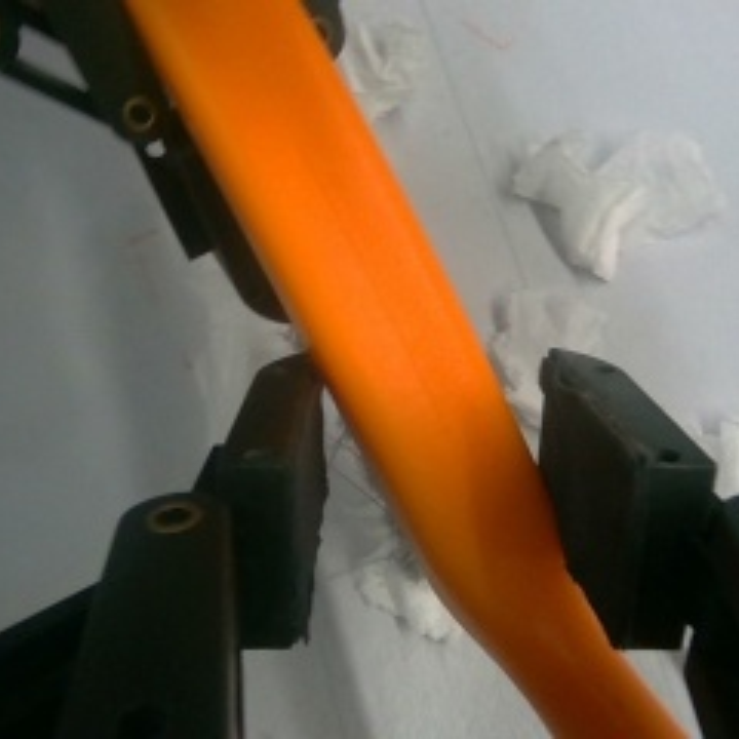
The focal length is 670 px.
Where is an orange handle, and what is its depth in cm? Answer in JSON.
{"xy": [247, 69], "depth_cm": 9.3}
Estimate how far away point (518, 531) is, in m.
0.09
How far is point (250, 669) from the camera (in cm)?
17.0
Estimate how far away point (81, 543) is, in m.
0.17
